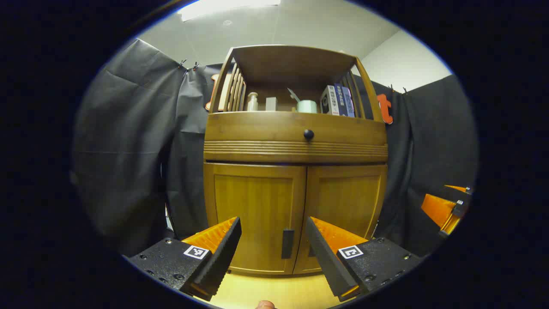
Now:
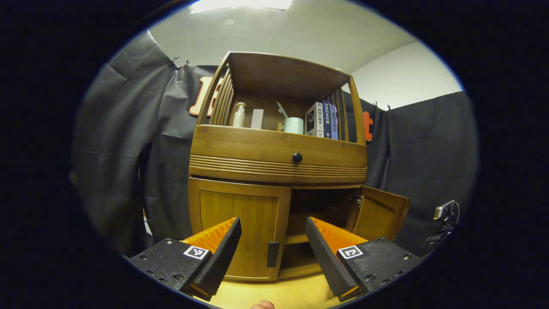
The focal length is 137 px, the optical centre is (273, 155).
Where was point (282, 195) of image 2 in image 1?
[296, 176]
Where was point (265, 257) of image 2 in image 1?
[279, 247]
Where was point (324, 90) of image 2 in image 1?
[334, 74]
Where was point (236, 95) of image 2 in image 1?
[249, 87]
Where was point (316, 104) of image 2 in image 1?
[328, 87]
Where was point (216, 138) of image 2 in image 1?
[228, 123]
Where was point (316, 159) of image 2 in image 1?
[330, 136]
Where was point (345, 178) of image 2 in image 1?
[363, 157]
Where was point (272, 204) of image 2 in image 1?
[286, 186]
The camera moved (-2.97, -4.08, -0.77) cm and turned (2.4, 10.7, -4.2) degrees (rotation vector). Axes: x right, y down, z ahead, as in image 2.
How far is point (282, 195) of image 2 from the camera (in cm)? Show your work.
Same point in image 1: (296, 176)
Lens distortion: too large to triangulate
Depth by eye ≈ 31.9 cm
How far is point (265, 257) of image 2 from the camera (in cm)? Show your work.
Same point in image 1: (279, 247)
Lens distortion: too large to triangulate
Depth by eye ≈ 30.1 cm
